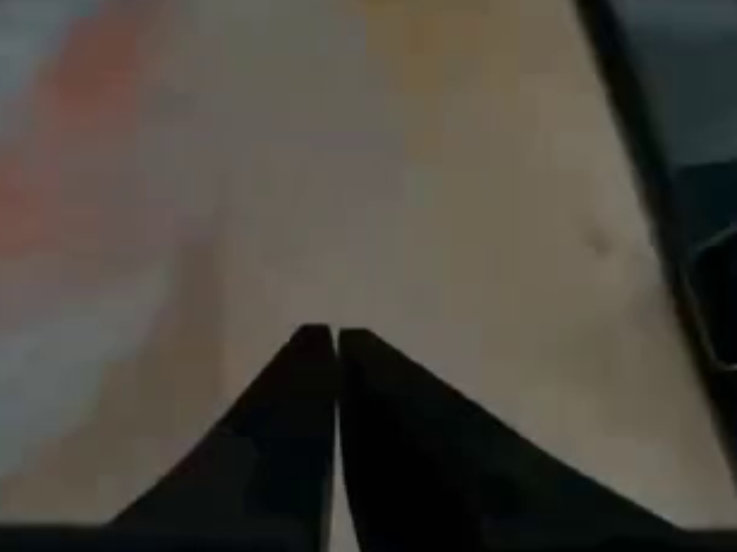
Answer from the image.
What is the direct line distance between the point at (180, 264) and the point at (611, 276)? In inches, please.
=> 5.9
Compare the depth of the point at (242, 309) and the point at (159, 462); which is closer to the camera?
=> point at (159, 462)
Camera-to-point at (611, 276) range? In inches, please.
=> 11.1
Please report the distance between the lens and the point at (254, 414). In inches, please.
=> 3.0
From the camera, how far is the point at (34, 373)? In inches, please.
=> 7.4
Give an estimate of the distance between the point at (34, 373) and the point at (470, 335). In inches, please.
=> 5.1
Give the depth of the point at (470, 335) relative to the camera. In inches, please.
=> 9.7
Depth reading at the point at (180, 264)? In inches, please.
=> 8.6
